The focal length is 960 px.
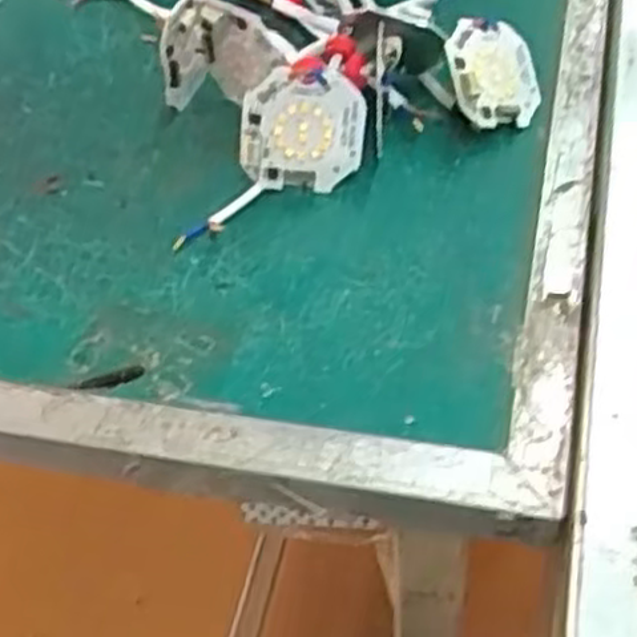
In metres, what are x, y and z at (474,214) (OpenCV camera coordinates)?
(0.063, -0.042, 0.389)

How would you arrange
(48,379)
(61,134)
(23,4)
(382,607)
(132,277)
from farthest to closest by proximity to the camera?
(382,607) > (23,4) > (61,134) > (132,277) > (48,379)

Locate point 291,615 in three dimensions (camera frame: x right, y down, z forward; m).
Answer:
(-0.030, 0.337, 1.078)

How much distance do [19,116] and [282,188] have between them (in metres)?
0.137

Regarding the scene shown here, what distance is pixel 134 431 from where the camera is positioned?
32.4 cm

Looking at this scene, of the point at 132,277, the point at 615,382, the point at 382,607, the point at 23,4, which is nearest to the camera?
the point at 615,382

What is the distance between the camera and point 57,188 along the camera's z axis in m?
0.416

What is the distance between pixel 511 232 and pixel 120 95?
19.8 centimetres

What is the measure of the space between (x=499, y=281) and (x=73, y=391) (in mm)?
160

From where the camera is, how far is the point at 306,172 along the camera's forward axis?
40.1 cm

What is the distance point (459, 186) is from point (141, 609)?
0.847 m

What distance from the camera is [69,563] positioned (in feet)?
3.715

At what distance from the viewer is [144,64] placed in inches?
18.61

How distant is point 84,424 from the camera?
1.073 feet

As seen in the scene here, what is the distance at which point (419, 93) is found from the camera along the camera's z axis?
44.8 centimetres

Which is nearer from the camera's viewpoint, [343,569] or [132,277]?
[132,277]

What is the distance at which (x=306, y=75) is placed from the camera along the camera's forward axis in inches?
14.99

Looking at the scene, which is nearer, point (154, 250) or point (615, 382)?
point (615, 382)

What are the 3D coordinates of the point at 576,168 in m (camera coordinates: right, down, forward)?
(0.109, -0.063, 0.403)

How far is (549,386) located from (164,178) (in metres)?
0.190

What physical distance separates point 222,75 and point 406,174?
0.099 metres

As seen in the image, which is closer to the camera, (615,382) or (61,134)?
(615,382)

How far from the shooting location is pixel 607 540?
25.9cm
